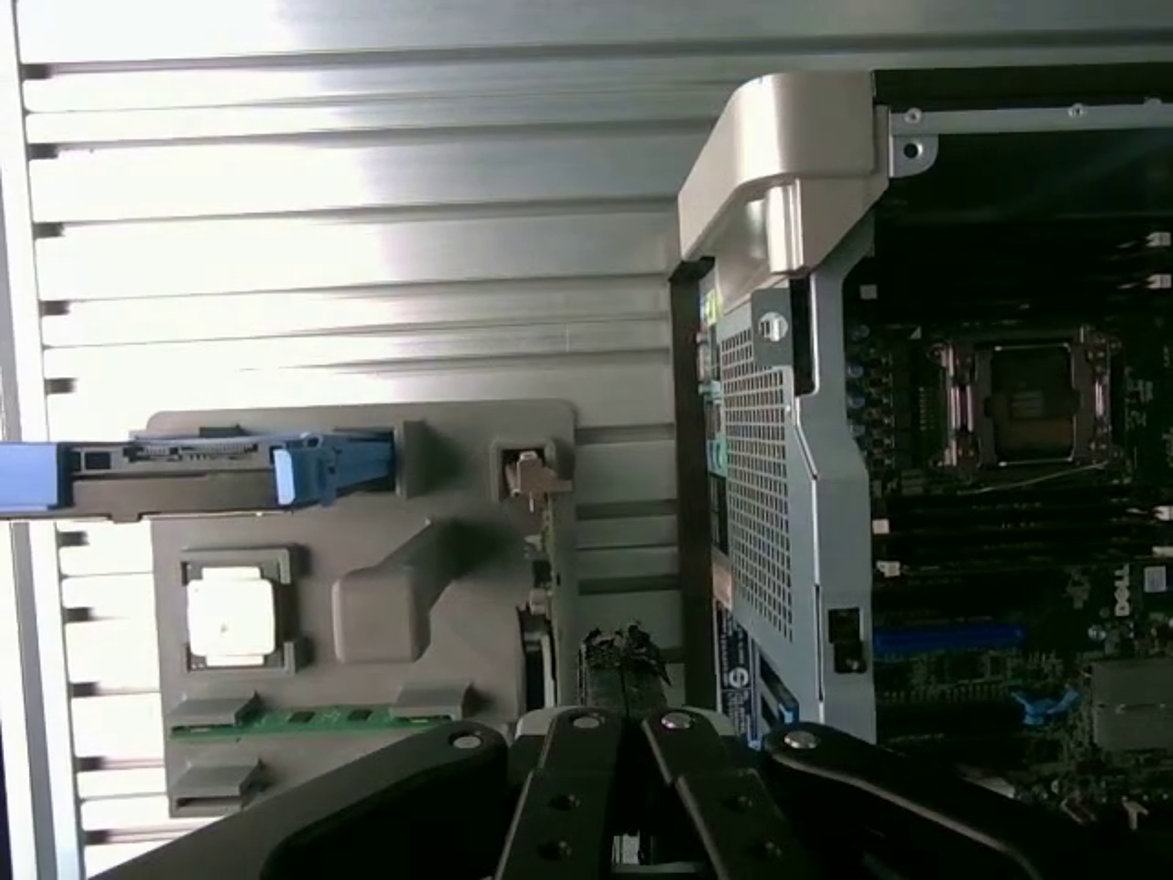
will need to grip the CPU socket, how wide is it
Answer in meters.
0.084 m

